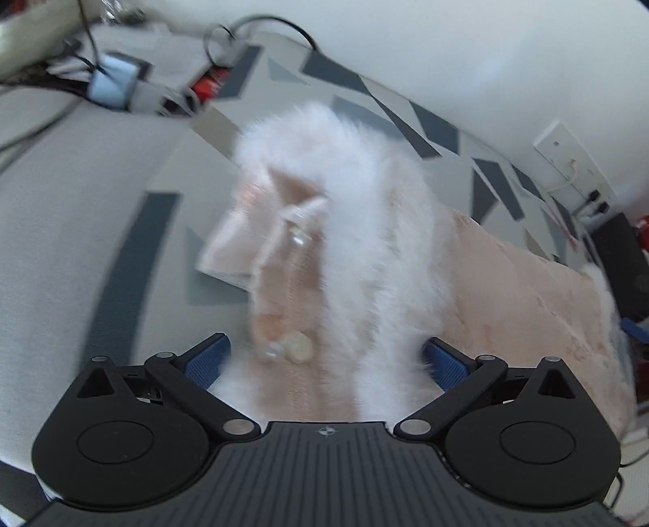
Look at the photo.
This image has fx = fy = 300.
The point at column 166, row 320 lies at roughly 0.144 m from the camera.
When the point at column 245, row 103 and the point at column 76, row 262 are compared by camera distance, the farther is the point at column 245, row 103.
Of the point at column 543, row 108 and the point at column 334, row 84, the more remote from the camera is the point at column 543, row 108.
Measured point to point, the point at column 543, row 108 and the point at column 545, row 148 are 0.102 m apart.
